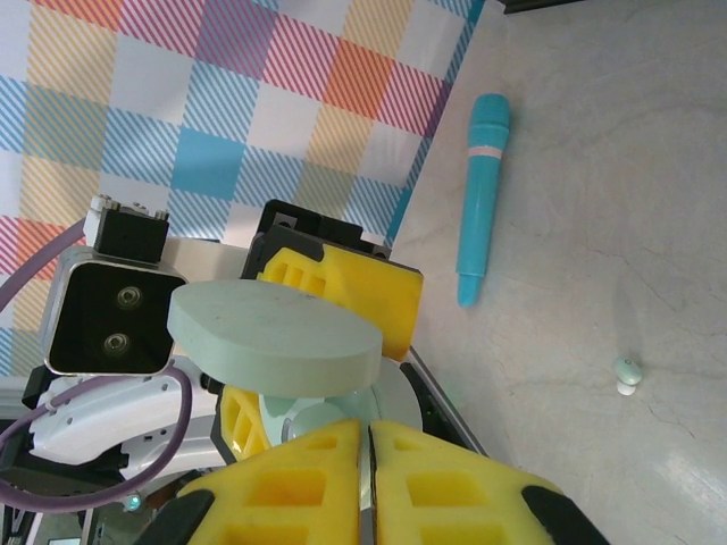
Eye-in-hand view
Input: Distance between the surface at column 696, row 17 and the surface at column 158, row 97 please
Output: 57 cm
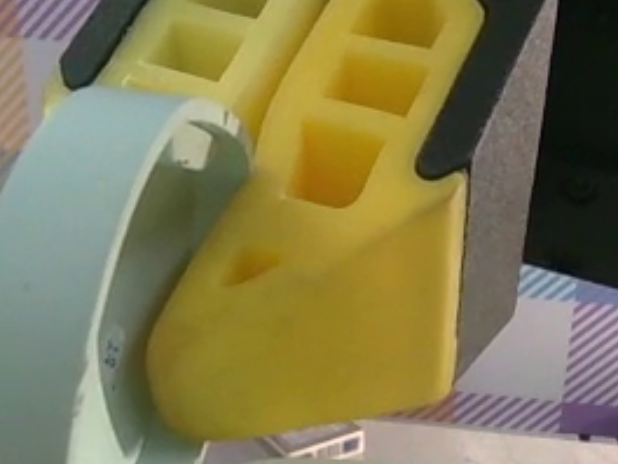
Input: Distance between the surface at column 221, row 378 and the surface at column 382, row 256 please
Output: 2 cm
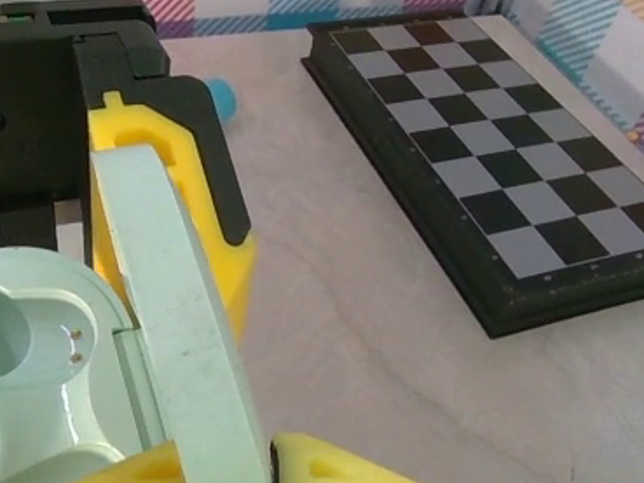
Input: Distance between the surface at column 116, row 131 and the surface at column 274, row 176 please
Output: 45 cm
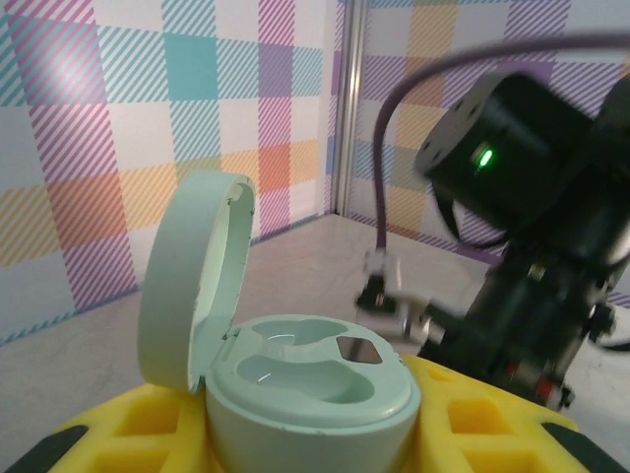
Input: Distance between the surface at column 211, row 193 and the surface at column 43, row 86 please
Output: 49 cm
